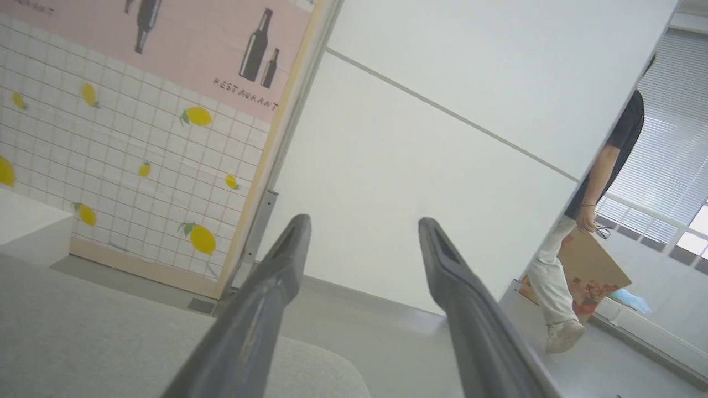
Give an estimate of the distance between the garment at (630, 123) and the shoe at (566, 332). In metres, please. A rough figure will do. Reply in plain English.
=> The distance separating the garment at (630, 123) and the shoe at (566, 332) is roughly 1.2 m.
Which is the far one, the garment at (630, 123) or the shoe? Reply in plain English.
=> Between the garment at (630, 123) and the shoe, the one lying at greater depth is the shoe.
The shoe — how wide is it in reality? In metres, please. A rough figure will do. Reply in plain English.
=> The shoe is roughly 0.2 m across.
